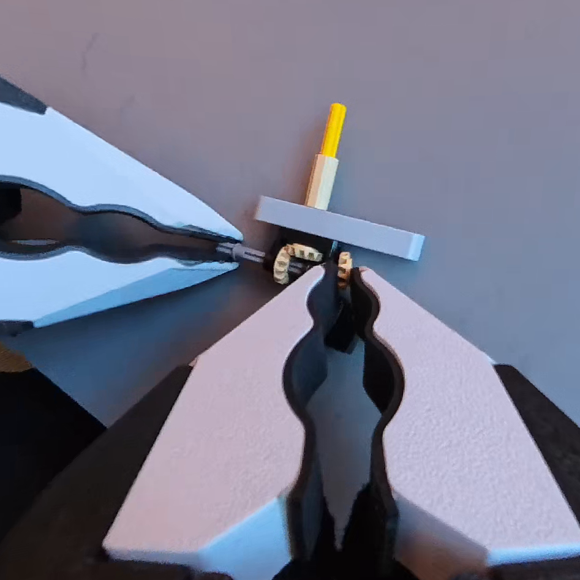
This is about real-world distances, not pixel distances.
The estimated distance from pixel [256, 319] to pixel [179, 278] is 64 mm.
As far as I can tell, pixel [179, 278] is 167 mm from the camera.
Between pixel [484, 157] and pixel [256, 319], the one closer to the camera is pixel [256, 319].
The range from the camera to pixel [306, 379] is 101 mm.
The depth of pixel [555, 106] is 133 mm.
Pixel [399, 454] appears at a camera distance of 74 mm.
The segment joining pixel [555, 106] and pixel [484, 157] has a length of 22 mm.
